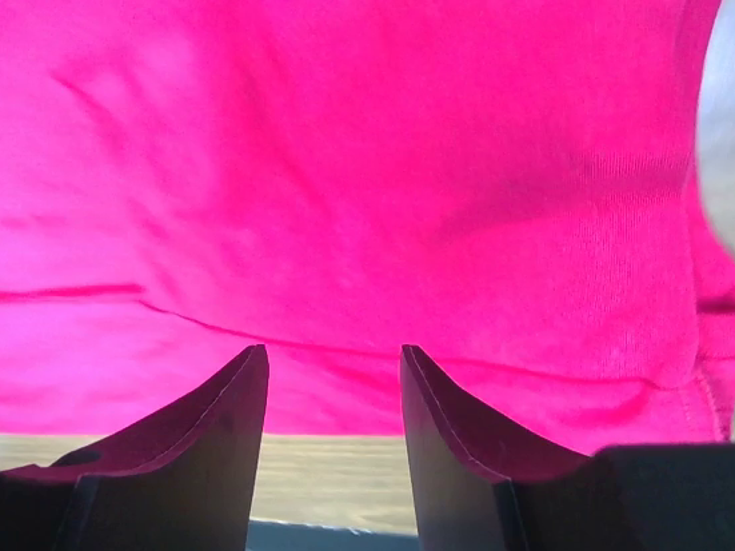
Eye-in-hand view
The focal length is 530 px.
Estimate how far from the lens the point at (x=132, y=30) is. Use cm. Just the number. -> 16.7
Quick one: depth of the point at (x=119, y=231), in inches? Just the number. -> 8.6
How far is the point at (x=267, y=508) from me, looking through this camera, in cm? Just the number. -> 35.1
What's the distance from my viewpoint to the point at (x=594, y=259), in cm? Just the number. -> 18.1
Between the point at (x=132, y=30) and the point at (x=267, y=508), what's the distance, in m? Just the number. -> 0.302
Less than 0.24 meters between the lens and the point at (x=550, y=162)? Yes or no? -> Yes
